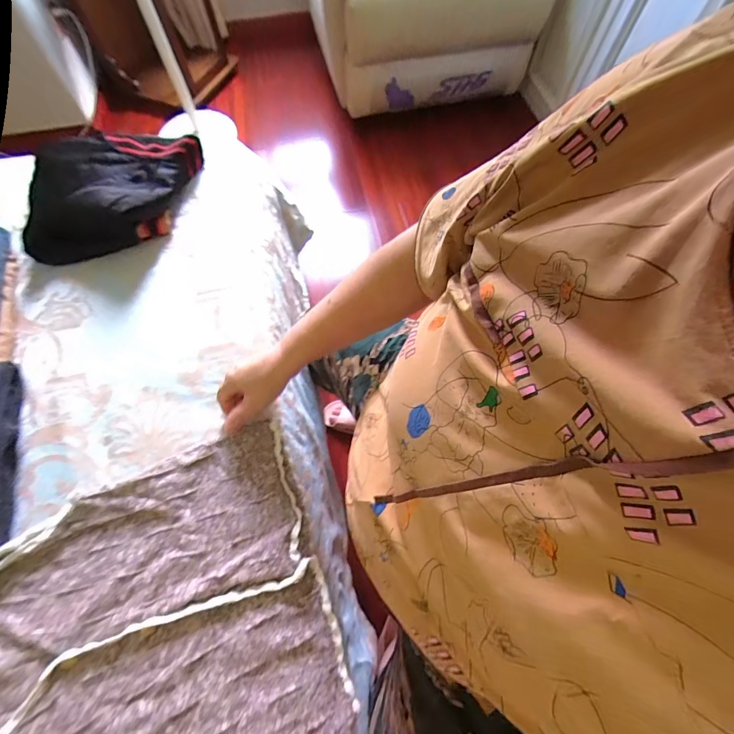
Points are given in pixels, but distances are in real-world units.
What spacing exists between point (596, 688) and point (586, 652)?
0.021 m

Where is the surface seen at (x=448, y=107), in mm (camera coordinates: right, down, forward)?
(537, -1706, 2397)

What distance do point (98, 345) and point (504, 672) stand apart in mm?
642

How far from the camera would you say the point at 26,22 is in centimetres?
127.4

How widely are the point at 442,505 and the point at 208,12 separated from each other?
2391 millimetres

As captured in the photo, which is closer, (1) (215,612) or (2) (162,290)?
(1) (215,612)

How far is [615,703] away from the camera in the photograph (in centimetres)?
17.6

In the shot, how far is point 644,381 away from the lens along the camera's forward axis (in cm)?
15.5

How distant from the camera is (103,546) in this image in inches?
17.51

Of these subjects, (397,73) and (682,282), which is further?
(397,73)

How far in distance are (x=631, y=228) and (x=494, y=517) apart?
0.543 feet

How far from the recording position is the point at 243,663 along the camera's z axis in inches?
16.09

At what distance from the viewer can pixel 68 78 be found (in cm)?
145.8

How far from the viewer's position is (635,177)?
172mm

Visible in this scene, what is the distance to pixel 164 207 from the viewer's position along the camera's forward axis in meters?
0.640

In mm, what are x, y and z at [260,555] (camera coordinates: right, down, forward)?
(-129, 229, 442)

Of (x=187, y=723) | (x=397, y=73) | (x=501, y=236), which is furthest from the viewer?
(x=397, y=73)

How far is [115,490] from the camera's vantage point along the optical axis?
0.455m

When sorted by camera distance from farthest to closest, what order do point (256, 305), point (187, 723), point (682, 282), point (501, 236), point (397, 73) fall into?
point (397, 73)
point (256, 305)
point (187, 723)
point (501, 236)
point (682, 282)

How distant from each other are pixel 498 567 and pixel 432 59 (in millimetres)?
2344

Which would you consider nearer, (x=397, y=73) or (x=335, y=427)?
(x=335, y=427)

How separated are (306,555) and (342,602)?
199 mm

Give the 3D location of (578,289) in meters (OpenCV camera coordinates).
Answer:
(0.105, -0.038, 0.181)
